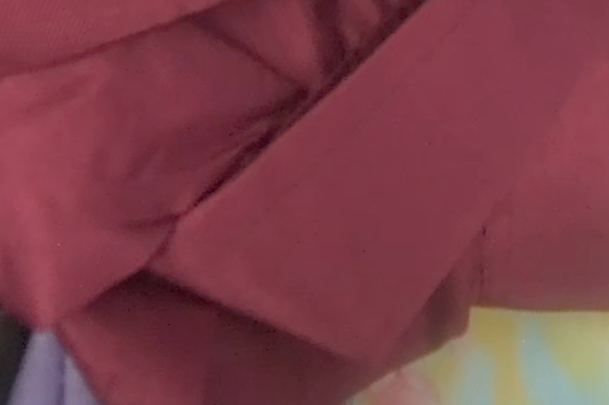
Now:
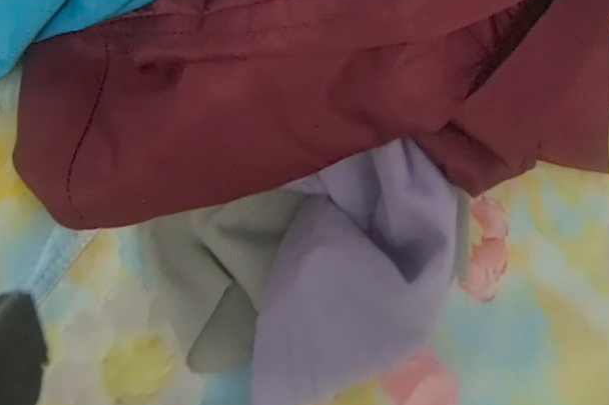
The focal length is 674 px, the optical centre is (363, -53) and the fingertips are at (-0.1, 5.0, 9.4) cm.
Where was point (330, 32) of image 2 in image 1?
out of view
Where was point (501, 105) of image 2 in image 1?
[317, 210]
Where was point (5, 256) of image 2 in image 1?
out of view
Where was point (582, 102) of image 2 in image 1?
[586, 168]
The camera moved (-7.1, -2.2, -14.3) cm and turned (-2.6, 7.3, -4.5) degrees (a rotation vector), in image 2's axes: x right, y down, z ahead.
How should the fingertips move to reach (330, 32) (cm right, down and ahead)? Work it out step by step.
In image 1: out of view, so can't triangulate
Depth ≈ 20.9 cm
Right of the camera = (x − centre x) × depth / focal length = (330 − 363) × 20.9 / 674 = -1.0 cm
Down from the camera = (y − centre y) × depth / focal length = (32 − (-53)) × 20.9 / 674 = 2.6 cm
Offset = (right, down, depth) − fingertips = (-1.0, 2.6, 20.9) − (-0.1, 5.0, 9.4) = (-0.9, -2.4, 11.5) cm
Between the fingers? no
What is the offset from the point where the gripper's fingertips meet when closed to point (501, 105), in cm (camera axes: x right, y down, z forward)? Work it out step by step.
In image 1: (317, 210)
Lens distortion: small
Without the rotation = (317, 210) rotated by (2.6, -7.3, 4.5) degrees = (212, 172)
Disparity in x = 212 − 501 = -289 px
Pixels from centre = 212 − 363 = -151 px
Depth = (focal length × move right − pixels from centre × move ahead) / disparity = (674 × (-7.1) − (-151) × (-14.3)) / (-289) = (-4785.4 − 2159.3) / (-289) = -6944.7 / (-289) = 24.0 cm
Right of the camera ≈ 4.9 cm
Down from the camera ≈ 5.3 cm
Offset = (right, down, depth) − fingertips = (4.9, 5.3, 24.0) − (-0.1, 5.0, 9.4) = (5.0, 0.3, 14.6) cm
Between the fingers? no
